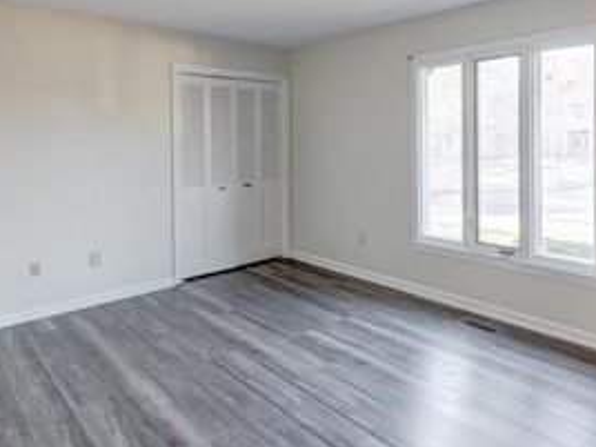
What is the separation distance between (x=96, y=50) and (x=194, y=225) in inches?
71.5

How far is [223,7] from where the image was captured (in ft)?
12.4

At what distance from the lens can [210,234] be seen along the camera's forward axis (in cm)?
519

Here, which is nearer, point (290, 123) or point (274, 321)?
point (274, 321)

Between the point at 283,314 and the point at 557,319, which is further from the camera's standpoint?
the point at 283,314

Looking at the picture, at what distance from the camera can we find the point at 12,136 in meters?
4.01

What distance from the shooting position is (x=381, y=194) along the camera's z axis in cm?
452

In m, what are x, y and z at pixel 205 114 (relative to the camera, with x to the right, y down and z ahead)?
(-0.86, -1.13, 4.95)

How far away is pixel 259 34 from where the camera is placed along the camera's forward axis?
4.68 metres

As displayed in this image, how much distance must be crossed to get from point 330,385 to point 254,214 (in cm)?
283

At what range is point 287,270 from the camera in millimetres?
5300

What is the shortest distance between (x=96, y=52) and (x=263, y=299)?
2.51 m

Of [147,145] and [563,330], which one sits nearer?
[563,330]

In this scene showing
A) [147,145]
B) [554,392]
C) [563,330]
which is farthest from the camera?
[147,145]

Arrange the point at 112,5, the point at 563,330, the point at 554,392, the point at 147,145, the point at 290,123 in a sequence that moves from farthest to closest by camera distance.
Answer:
the point at 290,123, the point at 147,145, the point at 112,5, the point at 563,330, the point at 554,392

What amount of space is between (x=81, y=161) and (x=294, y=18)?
212 centimetres

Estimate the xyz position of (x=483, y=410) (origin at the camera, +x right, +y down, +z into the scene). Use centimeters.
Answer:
(97, 92, 256)

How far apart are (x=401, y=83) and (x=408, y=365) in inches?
92.6

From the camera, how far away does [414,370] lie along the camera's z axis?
3.02 meters

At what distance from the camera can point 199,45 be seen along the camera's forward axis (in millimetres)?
4766

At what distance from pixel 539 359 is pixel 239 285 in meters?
2.74

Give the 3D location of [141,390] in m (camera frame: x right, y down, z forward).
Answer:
(-0.81, 0.86, 3.05)

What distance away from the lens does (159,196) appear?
4.79 meters
